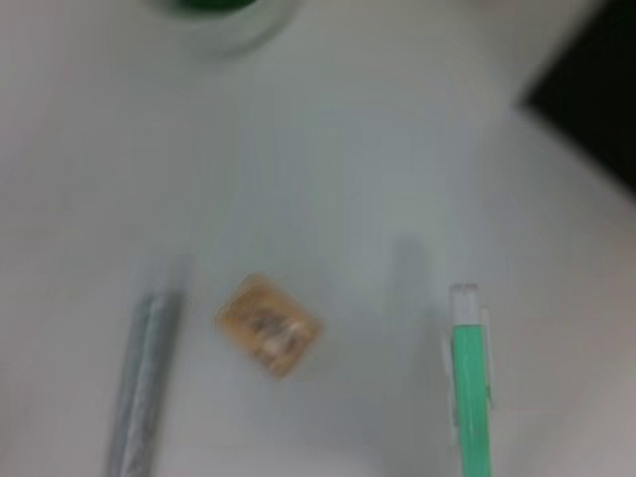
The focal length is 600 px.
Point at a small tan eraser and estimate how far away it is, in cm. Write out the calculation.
Position in the image: (263, 320)
Edge pixels: (233, 294), (303, 354)
Size in the image = sqrt((303 - 233)^2 + (354 - 294)^2) = 92 px
Real size: about 3.3 cm
Distance from the camera = focal length * real size / size in the image = 600 * 3.3 / 92 = 21.5 cm
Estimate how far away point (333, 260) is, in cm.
22.3
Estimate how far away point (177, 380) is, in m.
0.22
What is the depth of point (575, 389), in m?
0.21
